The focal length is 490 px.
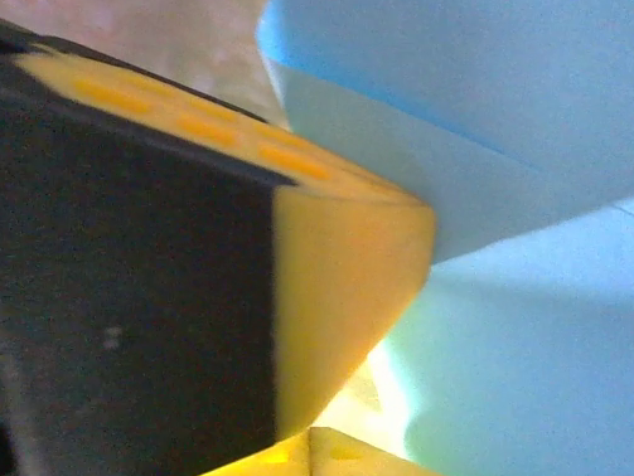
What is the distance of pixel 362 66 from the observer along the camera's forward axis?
87 millimetres

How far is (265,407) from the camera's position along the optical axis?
61mm

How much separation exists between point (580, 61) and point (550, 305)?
0.036m

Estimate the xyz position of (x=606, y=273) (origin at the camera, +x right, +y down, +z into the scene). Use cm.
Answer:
(4.3, 0.5, 7.4)

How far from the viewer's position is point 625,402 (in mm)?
76

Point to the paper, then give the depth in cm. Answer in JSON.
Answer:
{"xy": [550, 374], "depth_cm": 8.1}

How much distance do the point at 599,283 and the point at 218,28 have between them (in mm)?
85

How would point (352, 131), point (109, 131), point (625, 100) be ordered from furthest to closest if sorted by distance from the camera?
point (352, 131), point (625, 100), point (109, 131)

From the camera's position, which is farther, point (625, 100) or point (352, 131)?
point (352, 131)

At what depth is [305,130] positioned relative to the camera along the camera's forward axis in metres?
0.096

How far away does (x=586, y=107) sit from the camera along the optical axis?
7.0 centimetres

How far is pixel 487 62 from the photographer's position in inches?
2.99

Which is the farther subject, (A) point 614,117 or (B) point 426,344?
(B) point 426,344

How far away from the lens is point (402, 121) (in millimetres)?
85

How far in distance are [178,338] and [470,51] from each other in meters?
0.060

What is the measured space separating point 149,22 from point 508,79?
3.16 inches

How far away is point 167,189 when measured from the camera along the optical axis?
0.047 m

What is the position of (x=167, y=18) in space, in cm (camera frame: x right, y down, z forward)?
(-3.3, -4.8, 10.8)
